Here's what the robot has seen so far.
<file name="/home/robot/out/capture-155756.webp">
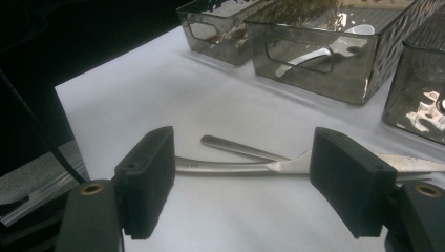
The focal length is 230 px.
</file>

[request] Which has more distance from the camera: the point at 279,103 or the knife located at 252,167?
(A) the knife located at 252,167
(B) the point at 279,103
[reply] (B) the point at 279,103
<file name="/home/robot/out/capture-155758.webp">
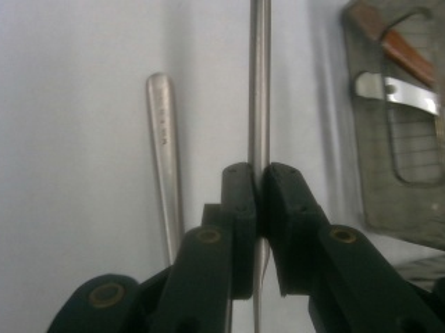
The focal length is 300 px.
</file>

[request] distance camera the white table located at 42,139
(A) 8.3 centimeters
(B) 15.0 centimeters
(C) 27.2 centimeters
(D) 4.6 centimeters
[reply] (B) 15.0 centimeters
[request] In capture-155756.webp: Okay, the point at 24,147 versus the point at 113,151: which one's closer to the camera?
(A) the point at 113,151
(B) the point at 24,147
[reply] (A) the point at 113,151
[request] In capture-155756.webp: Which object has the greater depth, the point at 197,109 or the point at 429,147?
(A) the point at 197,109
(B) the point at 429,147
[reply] (A) the point at 197,109
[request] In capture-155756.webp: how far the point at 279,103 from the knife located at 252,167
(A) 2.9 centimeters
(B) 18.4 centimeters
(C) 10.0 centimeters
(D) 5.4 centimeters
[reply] (C) 10.0 centimeters
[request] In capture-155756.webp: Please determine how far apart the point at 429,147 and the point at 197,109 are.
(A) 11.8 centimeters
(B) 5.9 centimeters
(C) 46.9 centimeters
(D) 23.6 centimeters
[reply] (D) 23.6 centimeters
